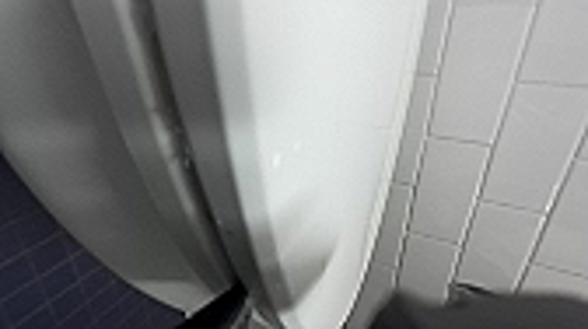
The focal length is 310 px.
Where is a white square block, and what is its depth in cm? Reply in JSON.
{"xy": [547, 113], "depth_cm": 34.1}
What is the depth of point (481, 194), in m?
0.400
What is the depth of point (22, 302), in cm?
46.5
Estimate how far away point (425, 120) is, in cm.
39.6
